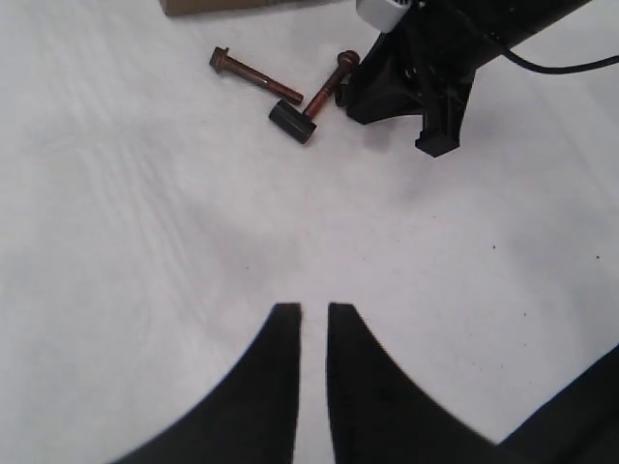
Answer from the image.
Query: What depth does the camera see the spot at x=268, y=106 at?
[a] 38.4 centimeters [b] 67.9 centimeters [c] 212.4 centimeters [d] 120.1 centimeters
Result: a
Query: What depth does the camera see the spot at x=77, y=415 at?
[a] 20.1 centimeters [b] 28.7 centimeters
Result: b
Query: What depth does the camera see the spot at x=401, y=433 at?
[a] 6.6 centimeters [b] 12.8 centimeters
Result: a
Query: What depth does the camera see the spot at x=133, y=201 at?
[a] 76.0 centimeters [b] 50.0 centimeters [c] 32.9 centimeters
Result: c
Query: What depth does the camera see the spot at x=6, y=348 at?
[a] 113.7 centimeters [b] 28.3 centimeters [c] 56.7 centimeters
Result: b
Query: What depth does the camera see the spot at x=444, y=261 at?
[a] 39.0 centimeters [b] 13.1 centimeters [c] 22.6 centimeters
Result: a
